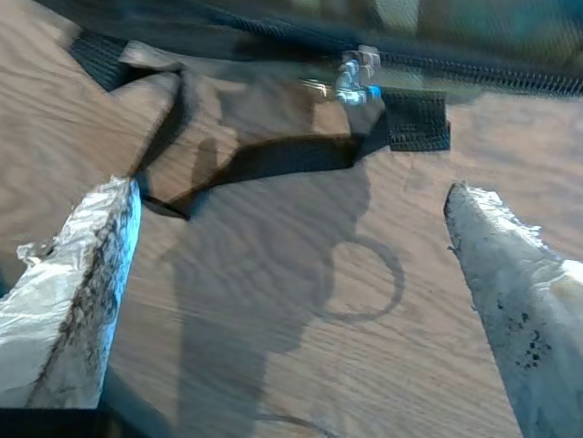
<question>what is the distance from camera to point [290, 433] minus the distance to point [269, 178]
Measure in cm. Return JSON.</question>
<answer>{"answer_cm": 10.7}</answer>
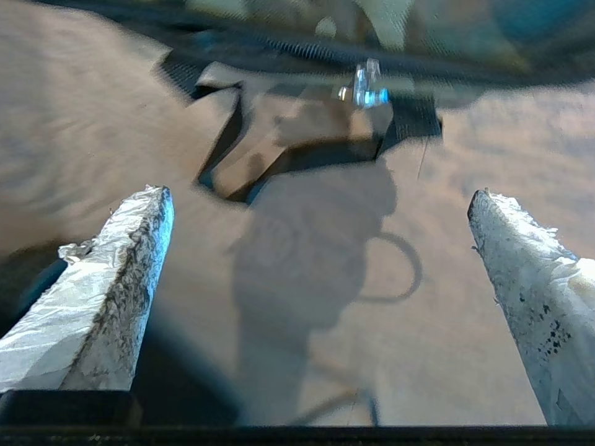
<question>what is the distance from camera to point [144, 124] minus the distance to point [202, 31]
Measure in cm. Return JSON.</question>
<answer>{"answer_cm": 20.0}</answer>
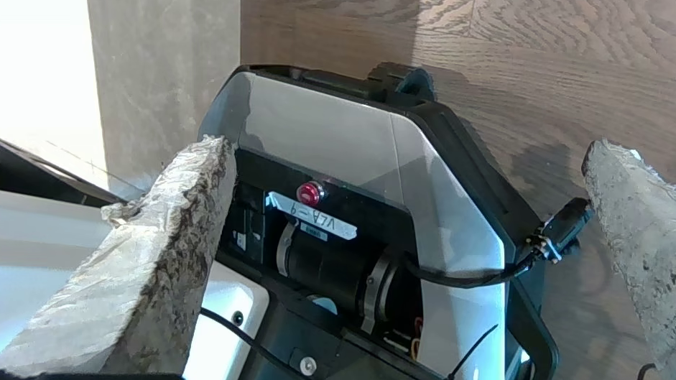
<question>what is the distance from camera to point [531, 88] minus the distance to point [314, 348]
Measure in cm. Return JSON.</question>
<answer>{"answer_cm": 16.4}</answer>
